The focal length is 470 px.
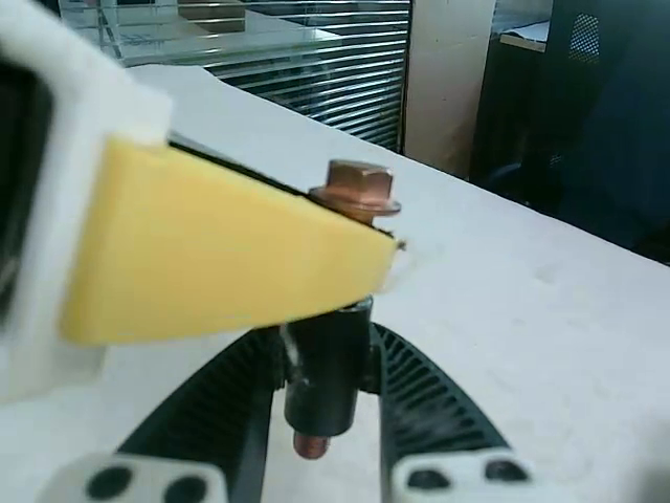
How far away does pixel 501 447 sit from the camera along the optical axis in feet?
0.284

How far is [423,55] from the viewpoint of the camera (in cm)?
125.9

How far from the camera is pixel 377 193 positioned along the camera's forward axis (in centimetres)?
11.2

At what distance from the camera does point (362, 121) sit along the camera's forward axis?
1252mm

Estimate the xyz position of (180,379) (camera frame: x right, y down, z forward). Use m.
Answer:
(-0.087, 0.068, 0.251)

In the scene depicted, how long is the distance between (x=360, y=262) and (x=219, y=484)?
5.0 cm

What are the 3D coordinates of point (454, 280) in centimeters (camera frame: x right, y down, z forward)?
(8.2, 2.1, 35.1)

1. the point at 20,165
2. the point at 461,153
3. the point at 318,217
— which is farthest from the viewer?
the point at 461,153

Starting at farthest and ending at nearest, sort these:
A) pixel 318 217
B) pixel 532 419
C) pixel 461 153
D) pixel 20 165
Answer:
pixel 461 153
pixel 532 419
pixel 318 217
pixel 20 165

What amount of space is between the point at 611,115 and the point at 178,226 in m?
0.494

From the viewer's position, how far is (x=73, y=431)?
0.220 metres

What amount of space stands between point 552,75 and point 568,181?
0.179m

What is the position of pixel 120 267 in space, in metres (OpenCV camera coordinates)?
(-0.029, 0.002, 0.060)

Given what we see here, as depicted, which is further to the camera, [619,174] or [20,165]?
[619,174]

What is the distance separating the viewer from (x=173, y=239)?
0.064 metres

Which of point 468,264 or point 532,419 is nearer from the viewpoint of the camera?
point 532,419

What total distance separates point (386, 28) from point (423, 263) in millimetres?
980

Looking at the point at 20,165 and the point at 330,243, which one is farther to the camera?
the point at 330,243

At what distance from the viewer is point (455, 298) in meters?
0.335

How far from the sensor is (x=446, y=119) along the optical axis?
1.526 m

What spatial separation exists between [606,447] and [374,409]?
0.122 m

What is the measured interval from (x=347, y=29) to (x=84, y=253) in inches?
45.54

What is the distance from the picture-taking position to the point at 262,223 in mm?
76
